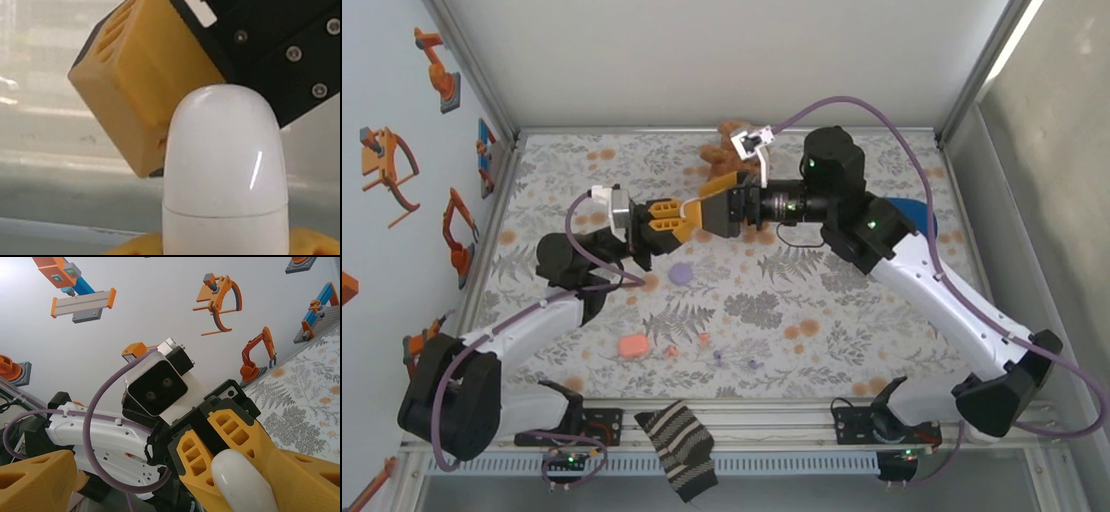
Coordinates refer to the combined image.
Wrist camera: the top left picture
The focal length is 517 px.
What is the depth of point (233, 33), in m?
0.175
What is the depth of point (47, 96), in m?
0.863
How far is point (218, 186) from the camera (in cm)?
7.5
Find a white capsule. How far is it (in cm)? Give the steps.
Position in the image: (225, 227)
Edge pixels: (162, 224), (288, 224)
Span in the image = 288 − 162 = 126 px
Real span ≈ 1.9 cm
Distance = focal length × real span ÷ span in the image = 517 × 1.9 ÷ 126 = 7.8 cm
